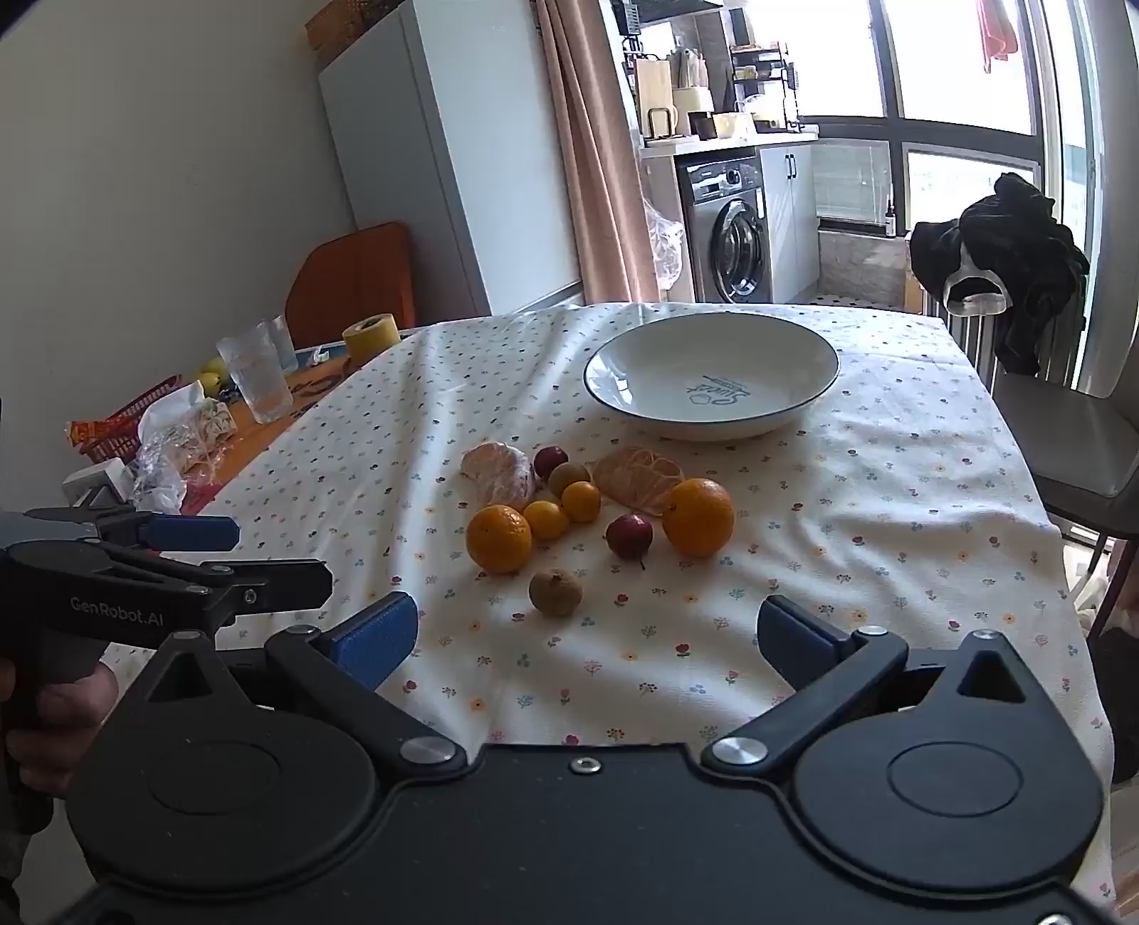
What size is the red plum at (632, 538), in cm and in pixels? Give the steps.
True size ≈ 2.7 cm
Endpoints: (607, 527), (650, 547)
Apparent size = √((650 − 607)² + (547 − 527)²) = 47 px
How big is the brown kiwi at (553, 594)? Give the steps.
True size ≈ 2.8 cm
Endpoints: (529, 594), (582, 594)
Apparent size = 582 − 529 = 53 px
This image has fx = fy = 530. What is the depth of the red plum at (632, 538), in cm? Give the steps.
Depth = focal length × true size / apparent size = 530 × 2.7 / 47 = 30.4 cm
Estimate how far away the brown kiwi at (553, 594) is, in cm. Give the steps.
Depth = focal length × true size / apparent size = 530 × 2.8 / 53 = 28.0 cm
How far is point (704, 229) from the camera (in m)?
1.722
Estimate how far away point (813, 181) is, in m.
2.306
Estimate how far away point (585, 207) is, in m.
1.305
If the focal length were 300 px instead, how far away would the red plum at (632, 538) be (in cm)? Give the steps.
Depth = focal length × true size / apparent size = 300 × 2.7 / 47 = 17.2 cm
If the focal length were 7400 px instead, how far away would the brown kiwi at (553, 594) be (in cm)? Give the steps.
Depth = focal length × true size / apparent size = 7400 × 2.8 / 53 = 390.9 cm
